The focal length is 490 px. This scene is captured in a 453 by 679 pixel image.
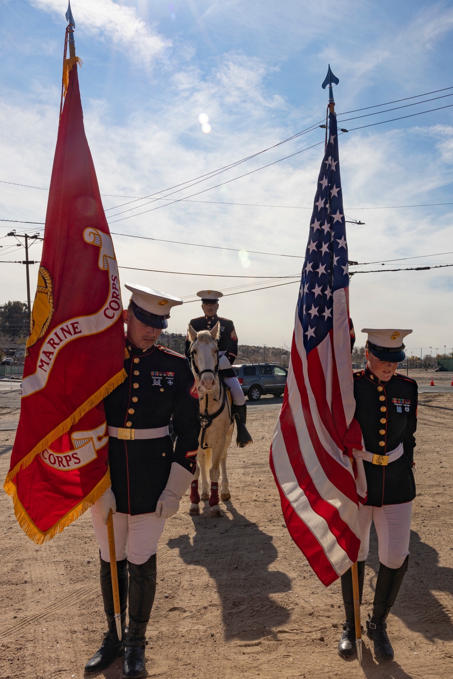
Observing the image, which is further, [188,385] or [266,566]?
[266,566]

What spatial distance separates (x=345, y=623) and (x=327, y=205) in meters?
3.14

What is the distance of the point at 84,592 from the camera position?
4.25 meters

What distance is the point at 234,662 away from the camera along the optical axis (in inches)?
129

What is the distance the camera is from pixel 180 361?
3.45 metres

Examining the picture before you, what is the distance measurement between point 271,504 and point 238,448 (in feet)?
15.0

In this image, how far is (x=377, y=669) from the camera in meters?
3.17

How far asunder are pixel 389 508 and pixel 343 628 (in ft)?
3.26

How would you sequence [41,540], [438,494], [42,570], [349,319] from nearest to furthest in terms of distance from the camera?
[41,540], [349,319], [42,570], [438,494]

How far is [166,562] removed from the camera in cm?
496

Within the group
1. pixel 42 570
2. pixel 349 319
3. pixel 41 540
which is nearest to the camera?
pixel 41 540

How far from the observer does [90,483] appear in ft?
10.2

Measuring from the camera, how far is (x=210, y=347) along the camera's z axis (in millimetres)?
5926

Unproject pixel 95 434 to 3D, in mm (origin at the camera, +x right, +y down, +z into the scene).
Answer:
(-840, 610, 3182)

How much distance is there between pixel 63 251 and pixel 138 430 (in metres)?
1.31

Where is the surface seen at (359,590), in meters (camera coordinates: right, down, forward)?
(0.94, 1.77, 3.48)

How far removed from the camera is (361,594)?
358 centimetres

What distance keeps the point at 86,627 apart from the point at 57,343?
218 cm

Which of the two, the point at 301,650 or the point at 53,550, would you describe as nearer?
the point at 301,650

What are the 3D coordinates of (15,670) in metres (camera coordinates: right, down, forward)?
(-1.35, 2.11, 3.16)

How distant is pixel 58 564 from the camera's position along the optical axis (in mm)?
4848

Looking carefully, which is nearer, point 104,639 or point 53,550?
point 104,639

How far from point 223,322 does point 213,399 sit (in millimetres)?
1099
